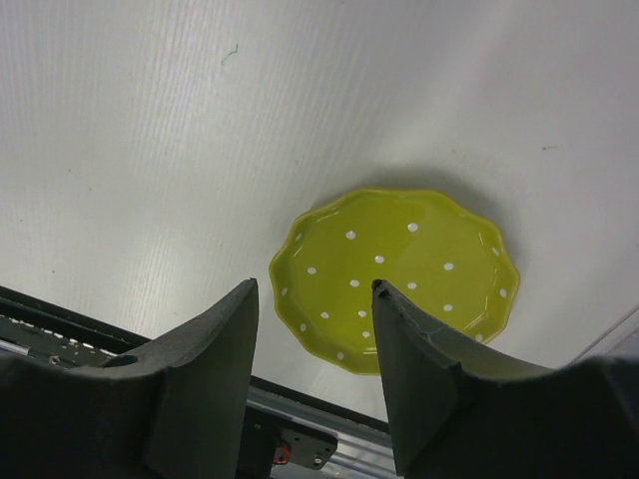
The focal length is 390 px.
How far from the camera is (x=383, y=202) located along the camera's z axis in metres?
0.282

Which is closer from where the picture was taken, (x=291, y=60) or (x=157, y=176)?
(x=291, y=60)

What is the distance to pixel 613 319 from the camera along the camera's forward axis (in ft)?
1.076

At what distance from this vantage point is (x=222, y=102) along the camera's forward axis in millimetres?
271

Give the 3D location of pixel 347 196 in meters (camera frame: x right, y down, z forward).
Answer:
(0.020, -0.031, 0.275)

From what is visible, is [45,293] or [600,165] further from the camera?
[45,293]

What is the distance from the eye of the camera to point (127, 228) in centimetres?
34.0

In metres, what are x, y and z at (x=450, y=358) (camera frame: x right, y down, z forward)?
(0.026, 0.023, 0.076)

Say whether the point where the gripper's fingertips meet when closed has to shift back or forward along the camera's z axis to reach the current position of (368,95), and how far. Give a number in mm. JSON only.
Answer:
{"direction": "forward", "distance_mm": 106}

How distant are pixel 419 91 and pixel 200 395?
234 millimetres

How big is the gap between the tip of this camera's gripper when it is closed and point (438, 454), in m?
0.083

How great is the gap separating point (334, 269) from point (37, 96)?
260 mm

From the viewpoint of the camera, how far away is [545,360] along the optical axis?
362 millimetres

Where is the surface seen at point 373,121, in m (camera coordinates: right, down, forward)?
(0.037, -0.081, 0.265)

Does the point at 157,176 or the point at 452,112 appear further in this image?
the point at 157,176

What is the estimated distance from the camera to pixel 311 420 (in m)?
0.461

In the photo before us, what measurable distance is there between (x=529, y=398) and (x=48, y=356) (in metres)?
0.547

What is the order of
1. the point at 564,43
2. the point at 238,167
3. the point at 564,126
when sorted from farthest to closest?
the point at 238,167
the point at 564,126
the point at 564,43

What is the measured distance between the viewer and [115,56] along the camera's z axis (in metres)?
0.263

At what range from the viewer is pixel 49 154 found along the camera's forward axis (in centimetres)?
31.0

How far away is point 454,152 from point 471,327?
155 millimetres

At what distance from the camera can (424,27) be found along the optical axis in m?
0.231

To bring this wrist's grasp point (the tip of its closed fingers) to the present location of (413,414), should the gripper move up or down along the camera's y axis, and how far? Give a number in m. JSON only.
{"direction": "down", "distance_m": 0.022}

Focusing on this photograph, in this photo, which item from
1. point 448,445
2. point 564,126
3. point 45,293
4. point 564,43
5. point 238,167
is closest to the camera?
point 448,445

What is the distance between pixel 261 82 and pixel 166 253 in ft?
0.586

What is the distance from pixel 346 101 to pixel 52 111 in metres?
0.221

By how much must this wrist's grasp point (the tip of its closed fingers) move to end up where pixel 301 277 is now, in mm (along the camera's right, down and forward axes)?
(-14, 15, 183)
